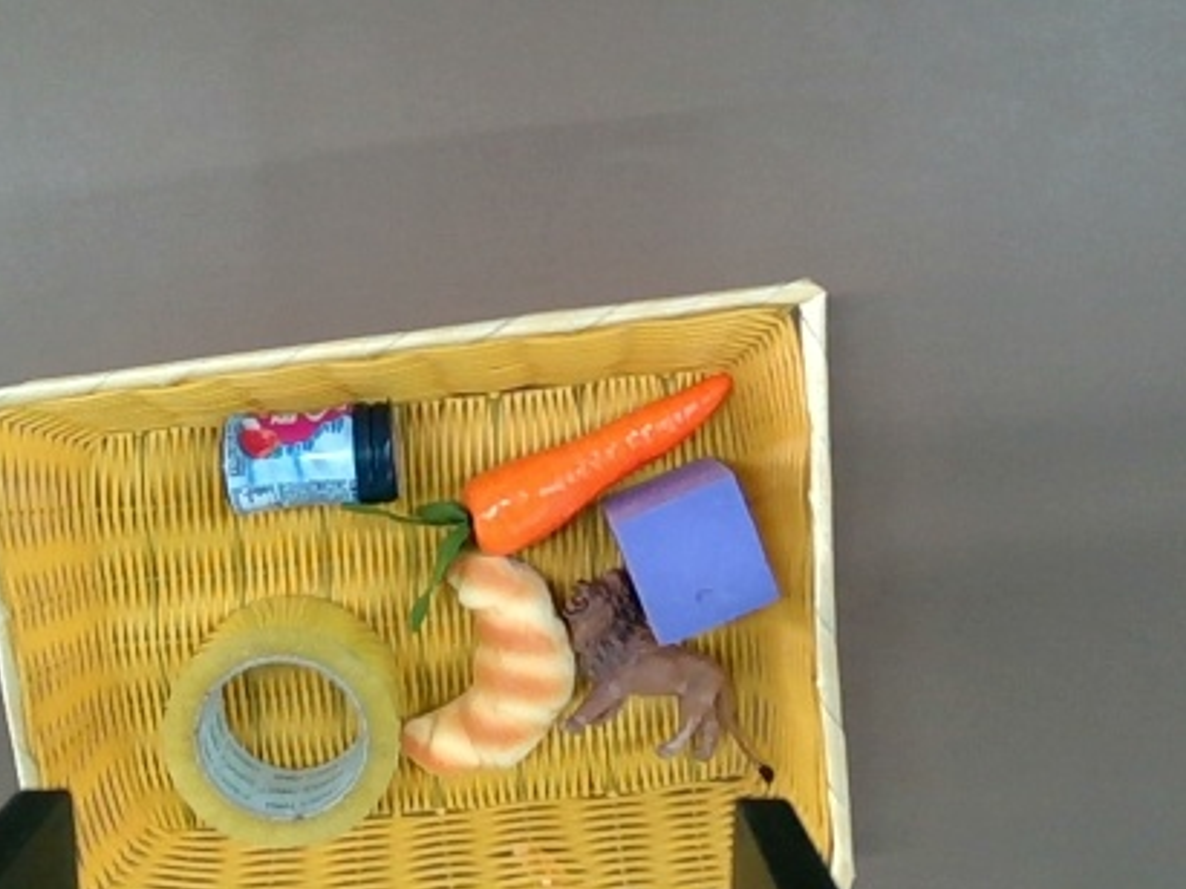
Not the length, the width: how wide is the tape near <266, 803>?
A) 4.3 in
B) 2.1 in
A
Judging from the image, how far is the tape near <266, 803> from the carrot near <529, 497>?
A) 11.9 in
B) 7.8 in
B
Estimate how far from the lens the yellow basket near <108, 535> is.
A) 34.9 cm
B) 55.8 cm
B
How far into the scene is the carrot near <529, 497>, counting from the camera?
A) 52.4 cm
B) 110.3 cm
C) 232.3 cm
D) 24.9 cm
A
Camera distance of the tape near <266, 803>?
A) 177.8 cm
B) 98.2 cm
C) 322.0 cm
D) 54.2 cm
D
